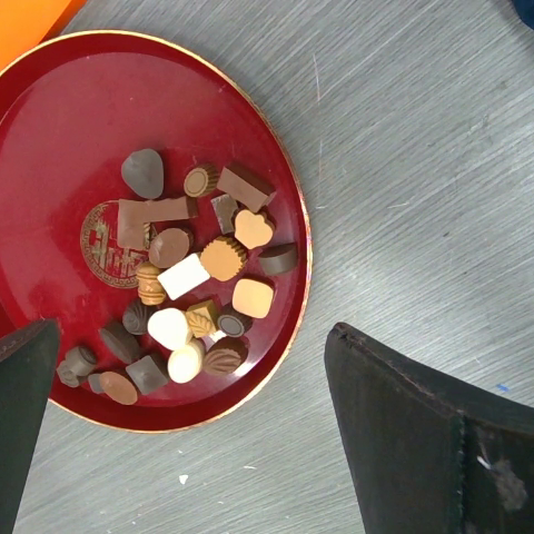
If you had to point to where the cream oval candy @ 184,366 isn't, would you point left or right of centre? right
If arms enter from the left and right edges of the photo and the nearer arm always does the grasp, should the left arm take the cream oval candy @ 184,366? yes
